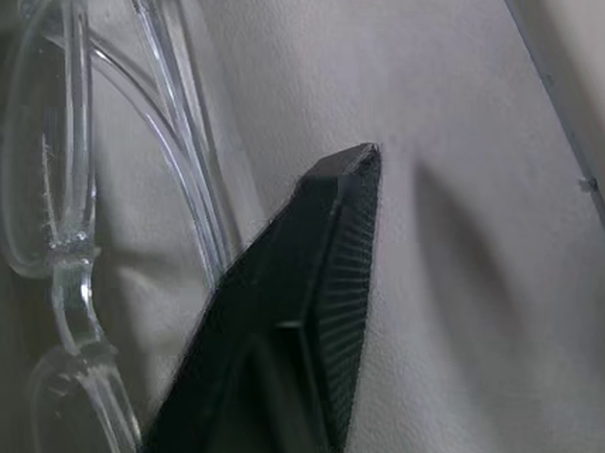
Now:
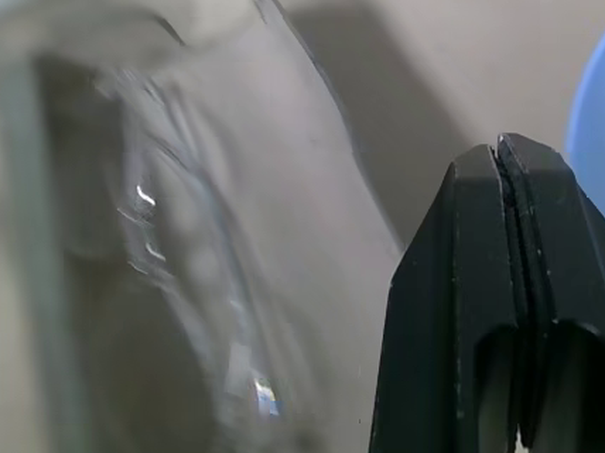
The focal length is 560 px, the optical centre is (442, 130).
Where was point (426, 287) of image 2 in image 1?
on the gripper
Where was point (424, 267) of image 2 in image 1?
on the gripper
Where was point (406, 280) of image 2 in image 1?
on the gripper
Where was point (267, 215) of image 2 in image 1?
hidden
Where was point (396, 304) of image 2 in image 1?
on the gripper
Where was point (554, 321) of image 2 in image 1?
on the gripper
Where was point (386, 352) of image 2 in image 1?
on the gripper
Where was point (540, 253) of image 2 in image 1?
on the gripper
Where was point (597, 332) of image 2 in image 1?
on the gripper
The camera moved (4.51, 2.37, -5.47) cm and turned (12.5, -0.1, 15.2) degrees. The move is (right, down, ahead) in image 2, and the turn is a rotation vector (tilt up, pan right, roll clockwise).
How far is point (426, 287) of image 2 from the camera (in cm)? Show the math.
In image 1: it moves with the camera, so can't triangulate
Depth by eye ≈ 6.5 cm
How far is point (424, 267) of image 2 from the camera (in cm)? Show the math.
In image 1: it moves with the camera, so can't triangulate
Depth by eye ≈ 6.7 cm
